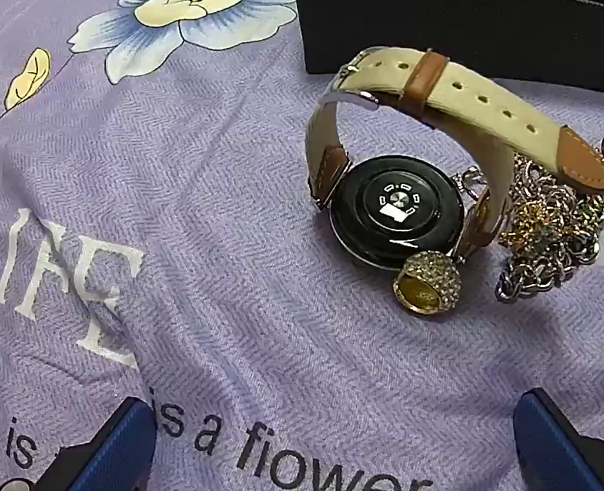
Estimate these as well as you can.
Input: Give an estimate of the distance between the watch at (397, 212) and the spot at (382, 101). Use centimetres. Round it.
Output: 4 cm
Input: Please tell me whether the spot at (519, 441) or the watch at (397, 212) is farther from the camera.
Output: the watch at (397, 212)
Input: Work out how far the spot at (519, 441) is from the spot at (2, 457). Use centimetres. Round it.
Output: 15 cm
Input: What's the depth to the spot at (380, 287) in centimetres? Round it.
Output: 12 cm
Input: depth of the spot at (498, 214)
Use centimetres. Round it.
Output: 10 cm
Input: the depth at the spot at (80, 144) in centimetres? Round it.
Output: 15 cm
